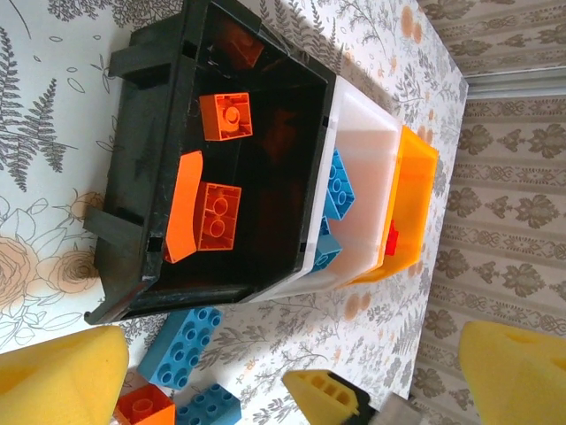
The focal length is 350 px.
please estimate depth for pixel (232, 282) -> 9.9 inches.
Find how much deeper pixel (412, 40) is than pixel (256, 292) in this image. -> 9.5 inches.
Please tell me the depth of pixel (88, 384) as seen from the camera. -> 3.1 inches.
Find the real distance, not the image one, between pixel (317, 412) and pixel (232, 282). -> 5.1 inches.
